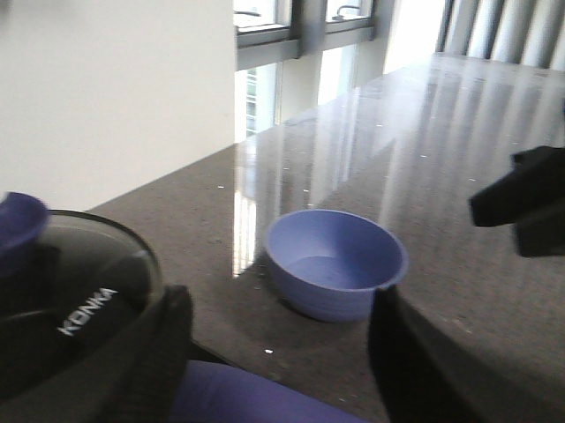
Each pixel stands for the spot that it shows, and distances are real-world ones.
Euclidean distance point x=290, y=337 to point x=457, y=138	70.0 cm
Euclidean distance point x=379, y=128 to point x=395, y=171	22.6 cm
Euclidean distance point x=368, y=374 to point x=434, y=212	33.9 cm
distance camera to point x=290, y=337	42.1 cm
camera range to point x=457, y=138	95.3 cm
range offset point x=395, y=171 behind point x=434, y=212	12.2 cm
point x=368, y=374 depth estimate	39.1 cm
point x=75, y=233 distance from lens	29.2 cm
